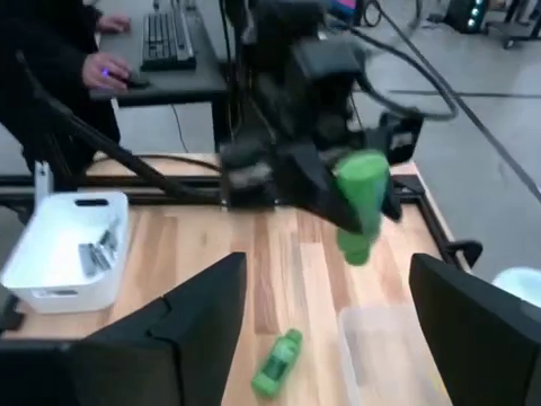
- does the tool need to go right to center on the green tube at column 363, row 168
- Yes
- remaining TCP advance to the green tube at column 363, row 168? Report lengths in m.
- 0.156 meters
